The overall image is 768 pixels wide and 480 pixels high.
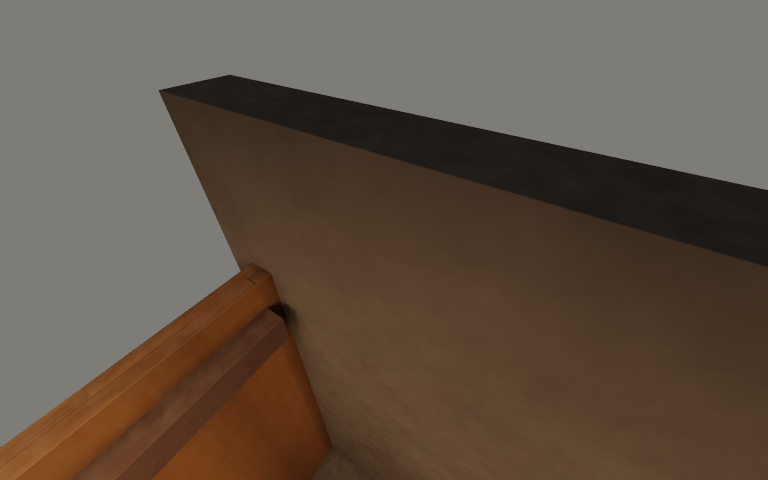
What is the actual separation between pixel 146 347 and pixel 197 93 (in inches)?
22.14

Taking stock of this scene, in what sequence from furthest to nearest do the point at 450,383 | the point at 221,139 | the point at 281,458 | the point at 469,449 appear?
1. the point at 281,458
2. the point at 469,449
3. the point at 450,383
4. the point at 221,139

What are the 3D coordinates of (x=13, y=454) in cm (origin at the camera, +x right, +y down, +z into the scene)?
(-64.1, 37.1, 50.6)

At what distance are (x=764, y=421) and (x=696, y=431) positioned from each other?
2.80 inches

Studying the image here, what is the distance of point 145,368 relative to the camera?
2.038 ft

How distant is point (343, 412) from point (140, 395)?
0.852 m

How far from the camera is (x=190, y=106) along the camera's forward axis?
571mm

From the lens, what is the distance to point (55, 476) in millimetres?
534

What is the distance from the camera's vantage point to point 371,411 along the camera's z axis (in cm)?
104.9

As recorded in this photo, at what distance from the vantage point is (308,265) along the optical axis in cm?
67.9

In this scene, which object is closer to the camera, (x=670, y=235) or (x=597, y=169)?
(x=670, y=235)

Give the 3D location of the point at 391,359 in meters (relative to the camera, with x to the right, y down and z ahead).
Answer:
(0.018, 0.294, 0.720)

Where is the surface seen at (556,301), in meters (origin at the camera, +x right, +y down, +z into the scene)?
(0.217, 0.077, 0.369)

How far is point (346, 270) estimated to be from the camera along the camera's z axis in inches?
23.62

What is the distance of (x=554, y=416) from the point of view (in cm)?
50.0

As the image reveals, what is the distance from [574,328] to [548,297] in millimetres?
55

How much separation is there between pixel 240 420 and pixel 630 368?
1068mm

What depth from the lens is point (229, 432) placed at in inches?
36.66

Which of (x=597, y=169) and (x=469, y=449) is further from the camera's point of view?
(x=469, y=449)

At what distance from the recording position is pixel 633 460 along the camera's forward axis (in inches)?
17.94

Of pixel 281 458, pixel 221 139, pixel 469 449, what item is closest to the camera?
pixel 221 139

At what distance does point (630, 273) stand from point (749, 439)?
0.831 ft

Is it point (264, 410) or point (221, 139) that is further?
point (264, 410)
